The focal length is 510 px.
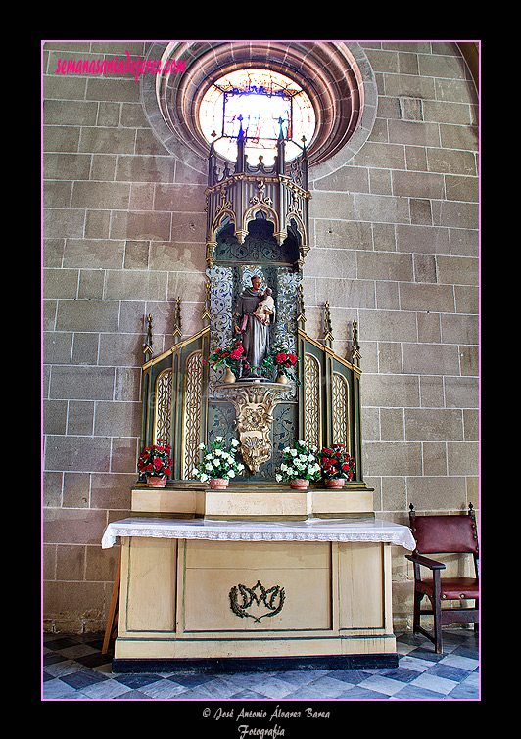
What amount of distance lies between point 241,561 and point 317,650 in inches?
40.1

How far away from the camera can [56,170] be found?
666 cm

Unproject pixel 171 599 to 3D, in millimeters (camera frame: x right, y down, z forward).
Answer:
(-795, 2064, 4594)

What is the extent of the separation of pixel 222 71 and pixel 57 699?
25.2ft

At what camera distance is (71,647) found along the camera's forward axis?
5176mm

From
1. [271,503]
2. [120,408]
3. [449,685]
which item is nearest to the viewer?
[449,685]

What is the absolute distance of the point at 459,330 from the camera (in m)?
6.68

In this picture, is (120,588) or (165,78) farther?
(165,78)

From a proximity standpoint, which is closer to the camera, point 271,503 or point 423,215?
point 271,503

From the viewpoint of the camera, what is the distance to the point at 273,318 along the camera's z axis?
630 centimetres

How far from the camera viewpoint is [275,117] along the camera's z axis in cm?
742

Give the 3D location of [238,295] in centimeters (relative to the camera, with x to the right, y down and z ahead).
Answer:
(-27, -93, 639)

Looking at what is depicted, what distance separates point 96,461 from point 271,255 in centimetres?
331

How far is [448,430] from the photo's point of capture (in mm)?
6453

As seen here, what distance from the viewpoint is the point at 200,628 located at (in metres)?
4.56

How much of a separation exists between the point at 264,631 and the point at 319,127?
6.53 meters

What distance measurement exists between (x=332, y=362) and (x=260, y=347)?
98cm

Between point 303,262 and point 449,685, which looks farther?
point 303,262

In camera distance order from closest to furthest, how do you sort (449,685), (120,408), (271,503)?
1. (449,685)
2. (271,503)
3. (120,408)

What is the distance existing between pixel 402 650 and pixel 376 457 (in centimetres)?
208

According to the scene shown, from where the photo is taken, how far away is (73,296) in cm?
635

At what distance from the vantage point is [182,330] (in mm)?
6324

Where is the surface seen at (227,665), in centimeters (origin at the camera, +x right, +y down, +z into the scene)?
(-29, 257, 446)
